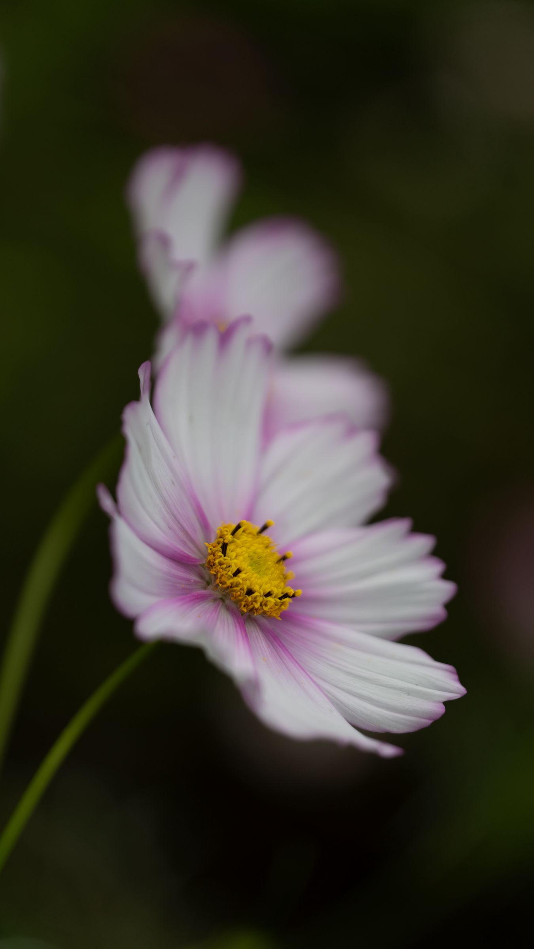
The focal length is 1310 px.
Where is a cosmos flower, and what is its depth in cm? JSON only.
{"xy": [263, 527], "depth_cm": 19.3}
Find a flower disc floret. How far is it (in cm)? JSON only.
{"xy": [251, 568], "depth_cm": 18.5}
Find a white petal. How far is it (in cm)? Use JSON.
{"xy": [216, 416], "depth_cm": 18.7}
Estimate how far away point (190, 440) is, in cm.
18.3
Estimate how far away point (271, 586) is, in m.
0.186
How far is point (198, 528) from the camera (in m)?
0.187
